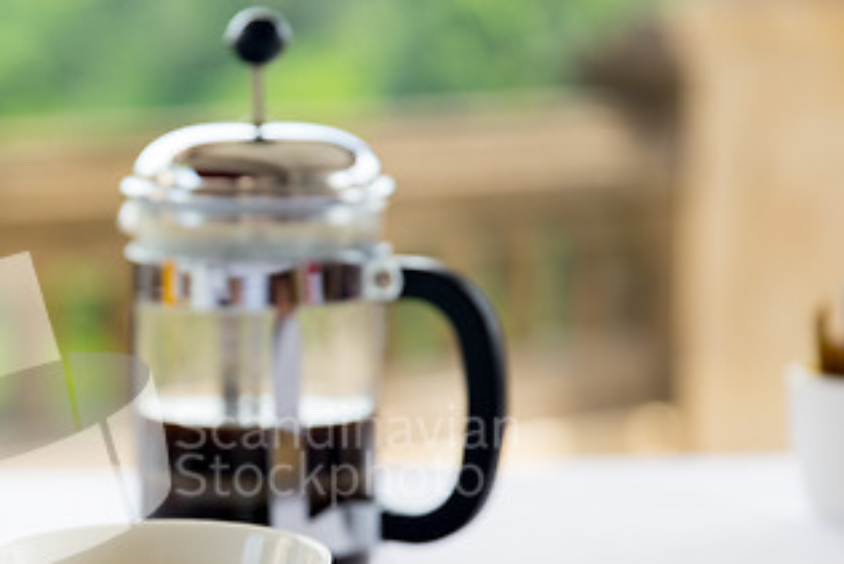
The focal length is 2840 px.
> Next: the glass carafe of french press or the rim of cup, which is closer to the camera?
The rim of cup
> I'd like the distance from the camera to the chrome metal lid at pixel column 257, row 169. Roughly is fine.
About 1022 millimeters
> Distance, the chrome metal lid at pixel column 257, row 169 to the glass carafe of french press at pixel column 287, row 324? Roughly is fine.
About 60 millimeters
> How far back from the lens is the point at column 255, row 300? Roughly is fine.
About 1039 millimeters
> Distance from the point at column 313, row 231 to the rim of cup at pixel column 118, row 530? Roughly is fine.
About 201 millimeters
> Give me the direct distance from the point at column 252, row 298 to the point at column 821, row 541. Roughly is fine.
About 271 millimeters
